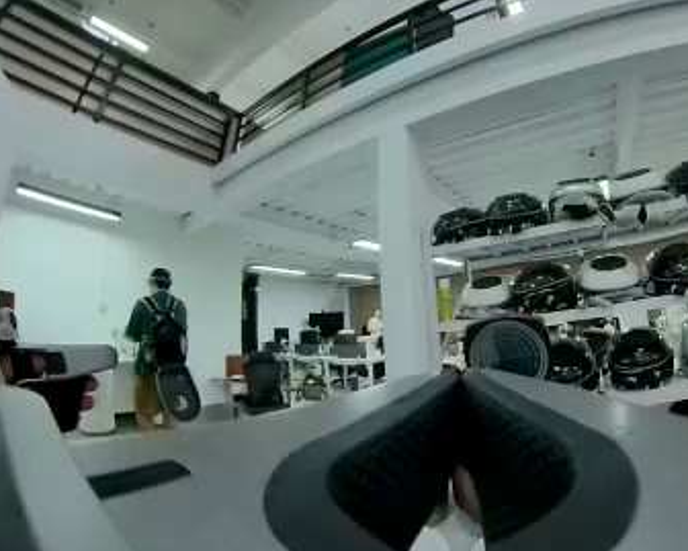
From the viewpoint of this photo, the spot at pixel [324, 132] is 2.27 metres away.
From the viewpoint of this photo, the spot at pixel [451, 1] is 1.88 metres away.
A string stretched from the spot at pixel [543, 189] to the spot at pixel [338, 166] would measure 2.41 metres.
